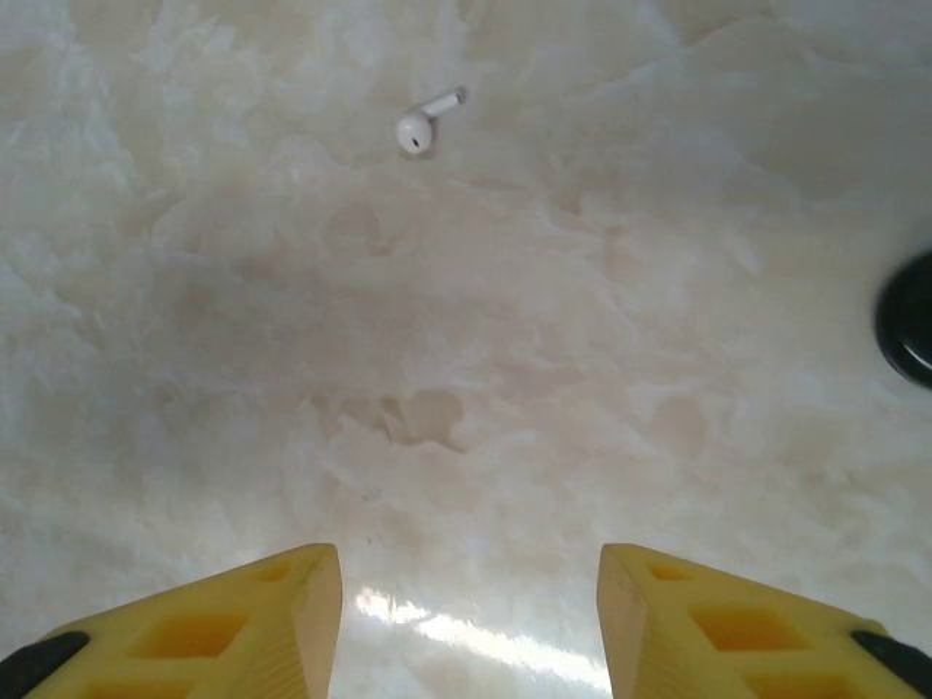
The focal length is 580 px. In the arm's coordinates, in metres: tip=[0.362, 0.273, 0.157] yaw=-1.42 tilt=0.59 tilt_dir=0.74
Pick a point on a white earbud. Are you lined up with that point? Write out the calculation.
White earbud: at (415, 127)
Spot straight below the gripper: (593, 452)
Error right in the image ≈ -0.071 m
Error up in the image ≈ 0.138 m
Image right, in the arm's axes = (cos(yaw), sin(yaw)) = (cos(-1.42), sin(-1.42)) = (0.150, -0.989)
Image up, in the arm's axes = (-sin(yaw), cos(yaw)) = (0.989, 0.150)
Move = error right * image right + error up * image up = -0.071 * (0.150, -0.989) + 0.138 * (0.989, 0.150) = (0.126, 0.091) m
Goal = tip + move = (0.362, 0.273) + (0.126, 0.091) = (0.488, 0.364) m
Length of the move = sqrt(0.126^2 + 0.091^2) = 0.155 m
Lined up (within 0.02 m)? 0.155 >= 0.02, so no
